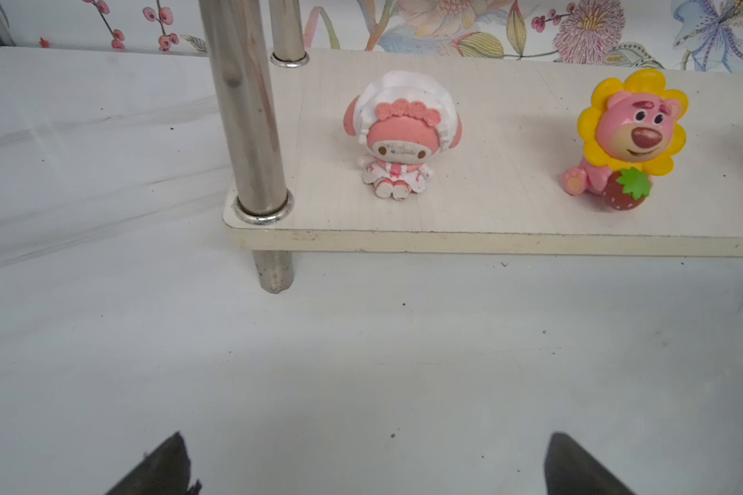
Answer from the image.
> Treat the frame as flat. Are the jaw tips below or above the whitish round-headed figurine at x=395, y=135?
below
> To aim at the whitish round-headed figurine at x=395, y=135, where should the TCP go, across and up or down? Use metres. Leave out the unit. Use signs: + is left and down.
[-0.012, -0.049]
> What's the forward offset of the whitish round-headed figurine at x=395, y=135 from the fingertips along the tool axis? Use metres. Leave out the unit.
0.121
